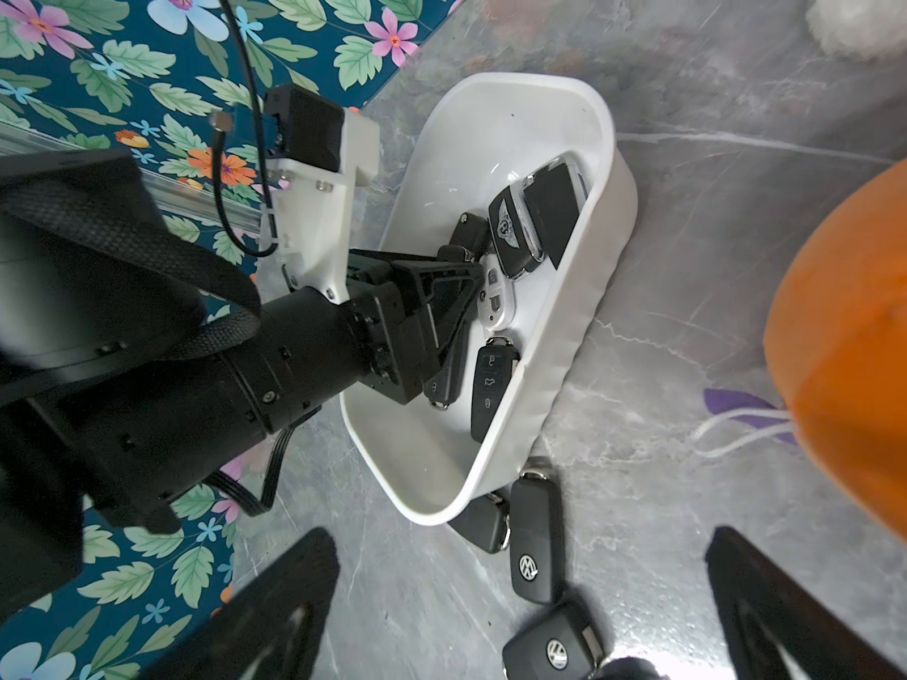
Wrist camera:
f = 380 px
To drop the orange plush out of the shot soonest, which way should the camera pan, right or left?
Answer:
left
Which way should the orange plush slide to reach the nearer side edge of the photo, right or left?
Answer:
right
Would `dist(the car key near (537, 546)) < dist(the orange plush)` evaluate to true, with dist measured from the camera?
Answer:
no
Making a collage where they overlap and the real depth order is kept, which of the orange plush or the car key near (537, 546) goes behind?
Answer:
the car key
